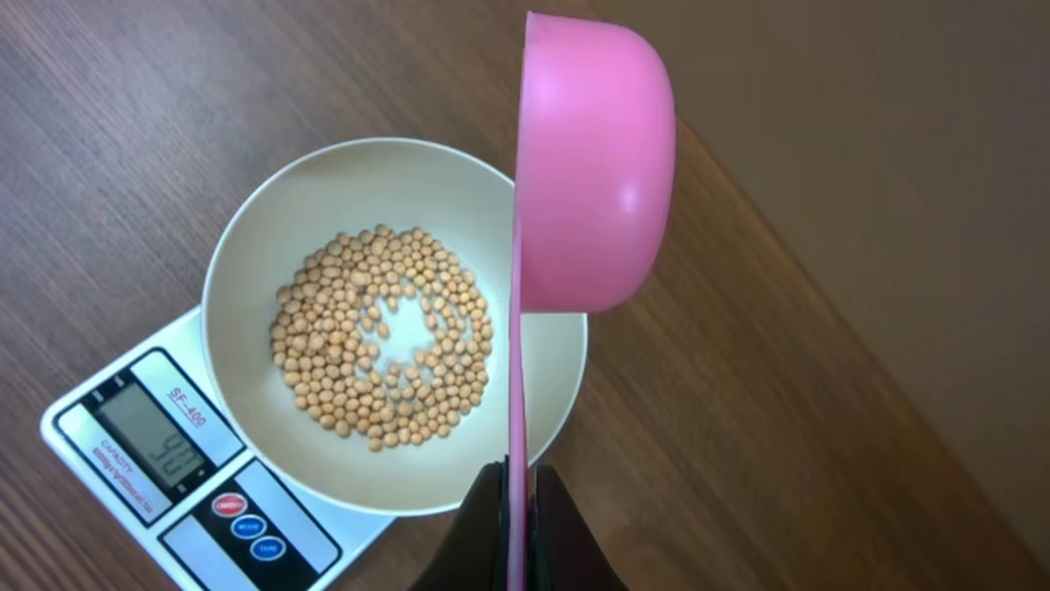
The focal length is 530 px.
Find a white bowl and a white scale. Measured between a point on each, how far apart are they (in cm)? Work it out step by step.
White bowl: at (406, 183), depth ≈ 27.4 cm
White scale: at (235, 531), depth ≈ 25.8 cm
Difference in the image plane ≈ 19.1 cm
Depth difference = 27.4 - 25.8 = 1.6 cm
Total distance = √(difference in the image plane² + depth difference²) = √(19.1² + 1.6²) = 19.2 cm
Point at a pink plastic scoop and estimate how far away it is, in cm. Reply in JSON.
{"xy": [596, 123], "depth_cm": 9.4}
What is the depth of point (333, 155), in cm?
24.0
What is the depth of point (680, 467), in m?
0.382
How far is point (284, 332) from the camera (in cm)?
25.4
